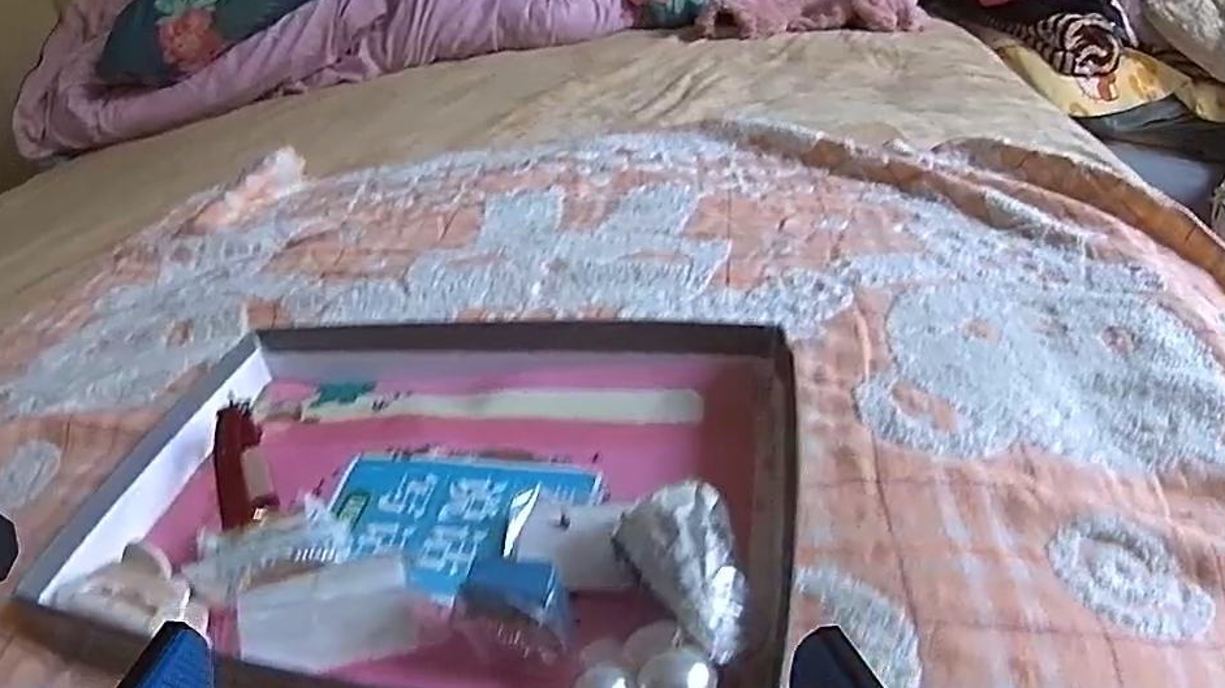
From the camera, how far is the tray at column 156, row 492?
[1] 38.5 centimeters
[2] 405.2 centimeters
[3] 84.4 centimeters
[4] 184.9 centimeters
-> 1
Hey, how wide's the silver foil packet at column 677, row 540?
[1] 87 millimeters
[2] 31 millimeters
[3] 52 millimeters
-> 2
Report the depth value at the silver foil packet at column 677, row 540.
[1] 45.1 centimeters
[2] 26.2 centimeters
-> 2
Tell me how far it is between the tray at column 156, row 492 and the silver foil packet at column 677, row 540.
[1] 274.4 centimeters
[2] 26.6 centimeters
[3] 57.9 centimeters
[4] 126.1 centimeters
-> 2
